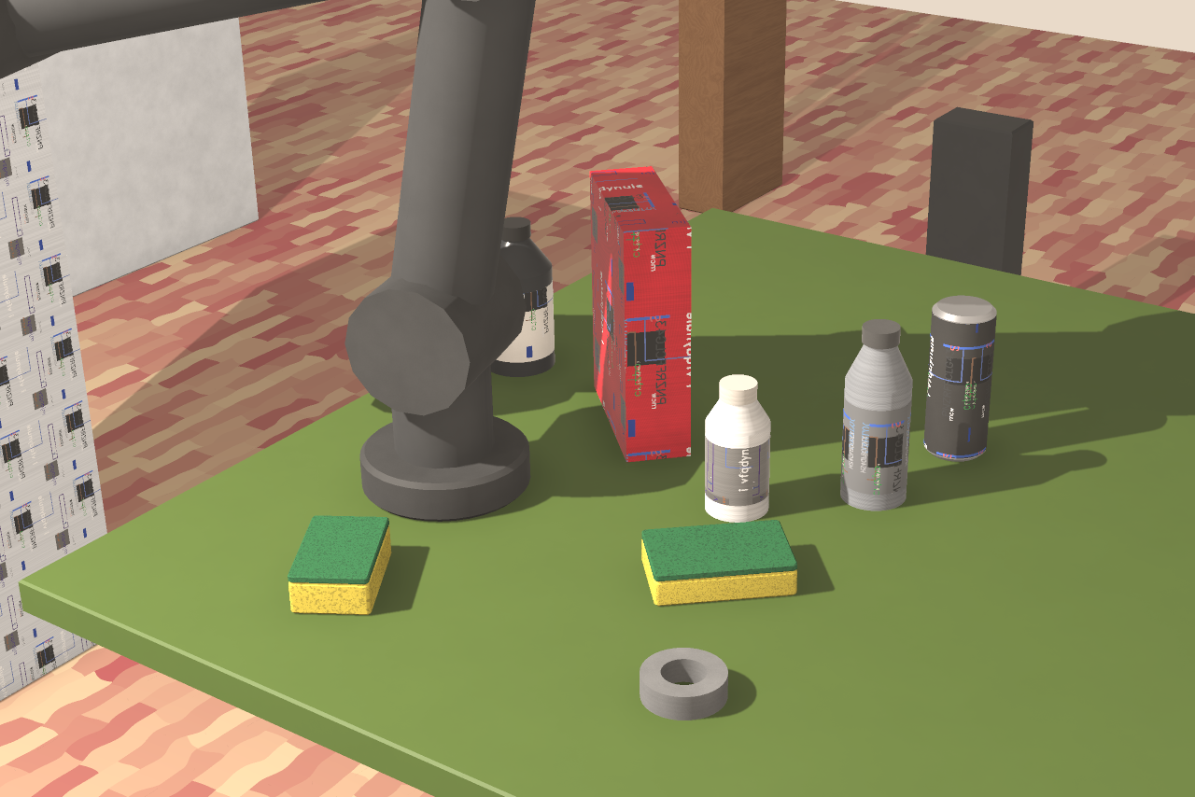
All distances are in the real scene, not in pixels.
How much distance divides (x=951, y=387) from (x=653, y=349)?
250 millimetres

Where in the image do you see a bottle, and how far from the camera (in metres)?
[737, 453], 1.526 metres

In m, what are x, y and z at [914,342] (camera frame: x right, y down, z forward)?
(0.306, -0.054, 1.865)

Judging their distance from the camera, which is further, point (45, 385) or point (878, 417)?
point (45, 385)

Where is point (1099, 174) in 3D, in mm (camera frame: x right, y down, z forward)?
(1244, -554, 4788)

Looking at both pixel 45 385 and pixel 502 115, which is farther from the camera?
pixel 45 385

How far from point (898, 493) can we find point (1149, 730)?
0.34m

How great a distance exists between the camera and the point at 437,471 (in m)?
1.57

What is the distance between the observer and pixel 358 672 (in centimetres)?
136.8

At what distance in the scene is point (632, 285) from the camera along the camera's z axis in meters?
1.58

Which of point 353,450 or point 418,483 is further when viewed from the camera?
point 353,450

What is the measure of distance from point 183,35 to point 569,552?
3.04m

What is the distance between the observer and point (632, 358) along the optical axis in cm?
160.9

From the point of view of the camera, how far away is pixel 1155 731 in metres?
1.29

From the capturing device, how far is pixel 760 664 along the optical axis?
1.37 m

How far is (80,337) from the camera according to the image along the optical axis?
3.99m

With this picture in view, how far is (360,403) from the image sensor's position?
1.76 m

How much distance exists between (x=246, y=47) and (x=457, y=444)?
4692mm
